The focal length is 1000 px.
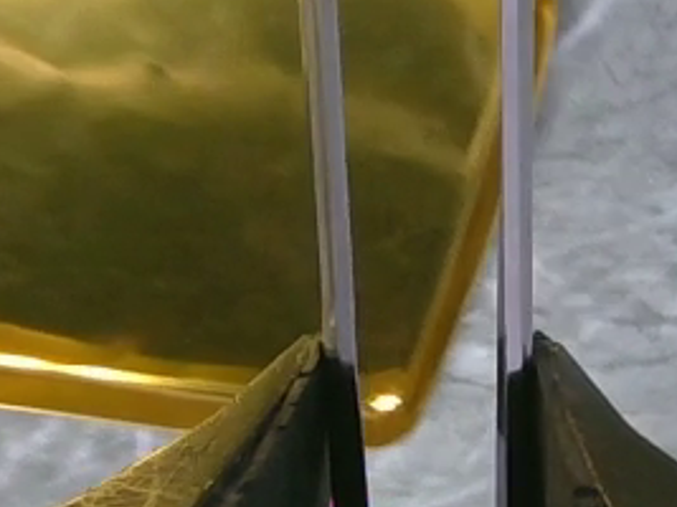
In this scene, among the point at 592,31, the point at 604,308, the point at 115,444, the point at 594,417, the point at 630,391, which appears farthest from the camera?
the point at 115,444

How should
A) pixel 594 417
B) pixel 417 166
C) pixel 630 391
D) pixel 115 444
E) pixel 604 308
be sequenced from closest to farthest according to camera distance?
pixel 594 417 < pixel 417 166 < pixel 604 308 < pixel 630 391 < pixel 115 444

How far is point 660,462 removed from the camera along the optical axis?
0.305 feet

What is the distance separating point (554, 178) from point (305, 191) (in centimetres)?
6.9

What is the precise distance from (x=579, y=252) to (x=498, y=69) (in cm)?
6.8

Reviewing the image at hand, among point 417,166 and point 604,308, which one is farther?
point 604,308

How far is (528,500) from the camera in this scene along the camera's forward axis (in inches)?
4.94

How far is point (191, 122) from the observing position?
26.6cm

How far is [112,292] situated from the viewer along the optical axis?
0.997 ft

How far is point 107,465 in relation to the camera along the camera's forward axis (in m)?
0.35

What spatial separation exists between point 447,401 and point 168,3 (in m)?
0.16

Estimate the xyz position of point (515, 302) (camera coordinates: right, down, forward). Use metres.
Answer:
(0.025, 0.007, 0.140)

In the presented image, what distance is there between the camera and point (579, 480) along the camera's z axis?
0.294 ft

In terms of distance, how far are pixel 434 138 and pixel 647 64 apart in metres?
0.06

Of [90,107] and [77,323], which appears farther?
[77,323]

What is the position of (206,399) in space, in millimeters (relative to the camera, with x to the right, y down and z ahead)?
(-41, 46, 326)

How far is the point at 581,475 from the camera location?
9.1 cm

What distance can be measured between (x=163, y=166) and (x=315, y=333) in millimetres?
72

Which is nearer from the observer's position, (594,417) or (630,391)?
(594,417)

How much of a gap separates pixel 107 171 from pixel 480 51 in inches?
4.13

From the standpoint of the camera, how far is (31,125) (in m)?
0.27

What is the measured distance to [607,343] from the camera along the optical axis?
31.3cm

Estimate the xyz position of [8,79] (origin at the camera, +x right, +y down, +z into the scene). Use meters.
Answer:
(-0.082, -0.043, 0.260)
